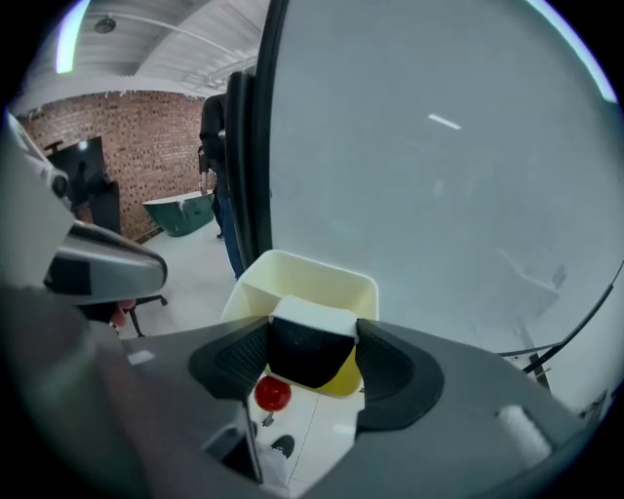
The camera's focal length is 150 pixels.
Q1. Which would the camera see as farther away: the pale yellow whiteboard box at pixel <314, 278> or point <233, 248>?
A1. point <233, 248>

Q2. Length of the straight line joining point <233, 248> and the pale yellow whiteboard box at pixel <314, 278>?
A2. 95.8 cm

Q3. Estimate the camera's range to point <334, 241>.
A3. 12.6 cm

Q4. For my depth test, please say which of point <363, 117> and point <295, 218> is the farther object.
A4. point <295, 218>

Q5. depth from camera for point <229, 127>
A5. 8.9 cm

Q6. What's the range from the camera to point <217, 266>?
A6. 137.7 cm

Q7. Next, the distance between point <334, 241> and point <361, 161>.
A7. 6.6 cm

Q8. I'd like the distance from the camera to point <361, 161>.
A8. 8.9 cm

